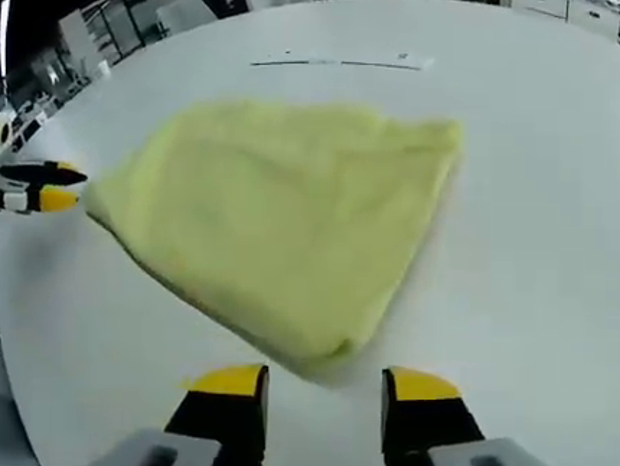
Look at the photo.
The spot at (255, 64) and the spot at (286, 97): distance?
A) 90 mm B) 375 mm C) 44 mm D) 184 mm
D)
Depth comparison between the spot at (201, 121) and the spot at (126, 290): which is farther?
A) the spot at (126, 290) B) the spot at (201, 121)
B)
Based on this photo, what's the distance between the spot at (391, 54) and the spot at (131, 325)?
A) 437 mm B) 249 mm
A)
